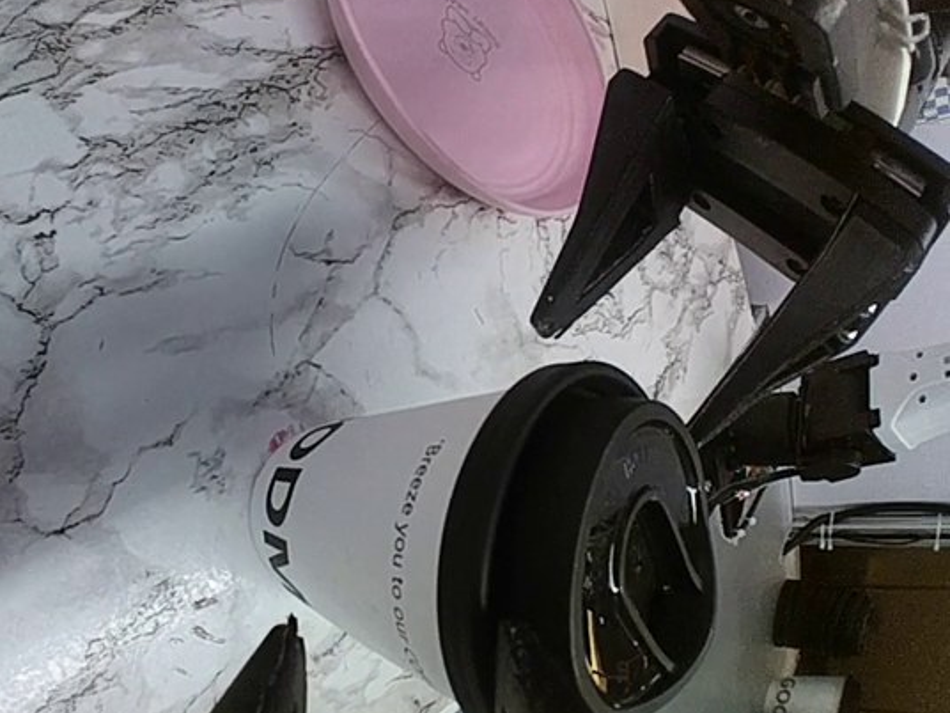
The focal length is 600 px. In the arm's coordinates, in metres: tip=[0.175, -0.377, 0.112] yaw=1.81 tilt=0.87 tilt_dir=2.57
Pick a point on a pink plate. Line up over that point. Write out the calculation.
Pink plate: at (463, 34)
Going straight down, the gripper lands at: (183, 547)
Error right in the image ≈ 0.132 m
Error up in the image ≈ 0.231 m
Image right, in the arm's axes = (cos(yaw), sin(yaw)) = (cos(1.81), sin(1.81)) = (-0.237, 0.972)
Image up, in the arm's axes = (-sin(yaw), cos(yaw)) = (-0.972, -0.237)
Move = error right * image right + error up * image up = 0.132 * (-0.237, 0.972) + 0.231 * (-0.972, -0.237) = (-0.256, 0.074) m
Target = tip + move = (0.175, -0.377) + (-0.256, 0.074) = (-0.081, -0.303) m
Length of the move = sqrt((-0.256)^2 + 0.074^2) = 0.266 m
Lined up before the move (within 0.02 m)? 0.266 >= 0.02, so no
